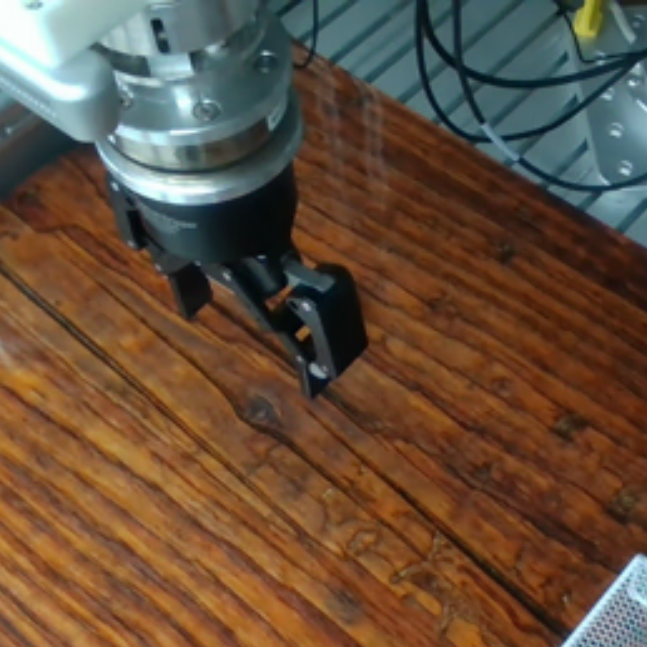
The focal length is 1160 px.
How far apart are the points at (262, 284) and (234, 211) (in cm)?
5.9
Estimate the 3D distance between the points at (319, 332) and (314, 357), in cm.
3.7
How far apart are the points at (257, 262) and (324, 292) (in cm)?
3.7
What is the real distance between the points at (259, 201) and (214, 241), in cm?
2.8
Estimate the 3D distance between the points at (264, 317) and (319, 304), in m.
0.044
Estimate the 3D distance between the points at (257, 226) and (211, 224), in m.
0.021
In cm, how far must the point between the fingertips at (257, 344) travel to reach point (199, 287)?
4.6
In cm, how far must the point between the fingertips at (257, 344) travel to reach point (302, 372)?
5.6
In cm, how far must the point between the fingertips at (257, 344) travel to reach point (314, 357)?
7.2
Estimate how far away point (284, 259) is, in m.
0.552
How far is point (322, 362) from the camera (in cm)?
57.6
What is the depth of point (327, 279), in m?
0.542
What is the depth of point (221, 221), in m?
0.510
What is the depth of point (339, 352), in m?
0.579
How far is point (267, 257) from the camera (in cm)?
54.1
